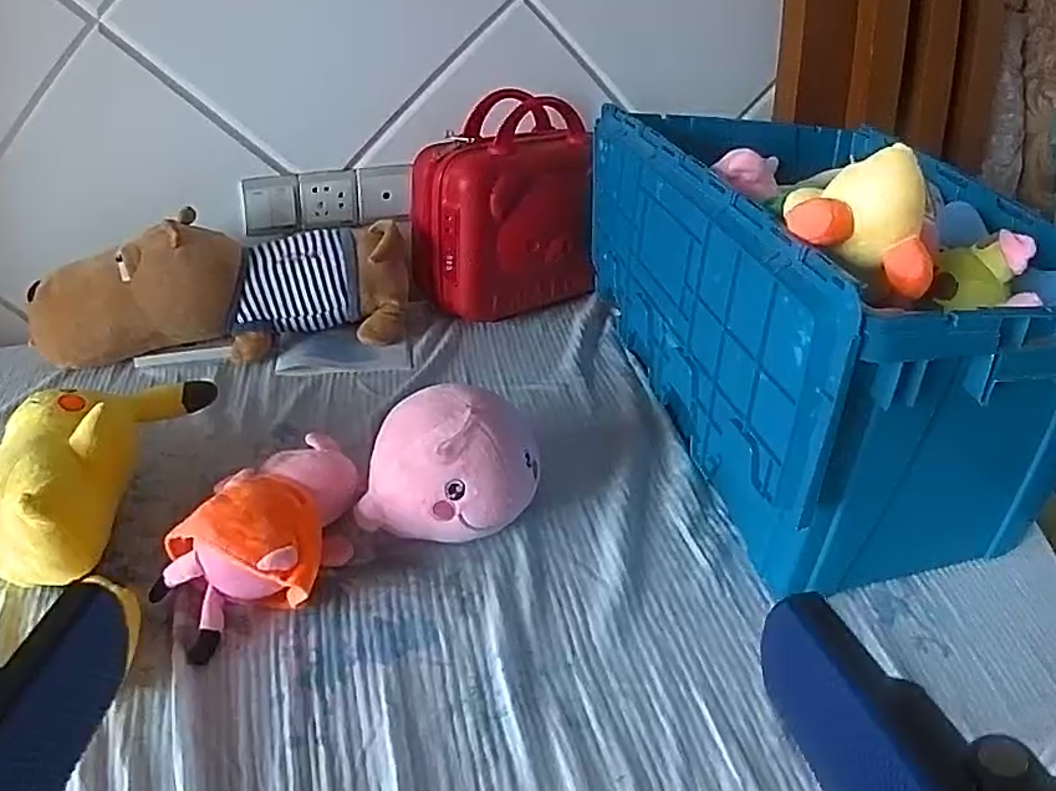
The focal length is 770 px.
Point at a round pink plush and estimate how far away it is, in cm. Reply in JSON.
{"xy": [452, 465], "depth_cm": 62.7}
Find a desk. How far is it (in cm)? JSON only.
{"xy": [439, 776], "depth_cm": 47.4}
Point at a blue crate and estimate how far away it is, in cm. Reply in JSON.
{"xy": [812, 378], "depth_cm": 46.5}
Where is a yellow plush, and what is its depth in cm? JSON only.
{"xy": [54, 490], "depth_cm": 56.5}
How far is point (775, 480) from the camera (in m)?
0.516
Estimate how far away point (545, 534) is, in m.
0.690
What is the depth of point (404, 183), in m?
1.110
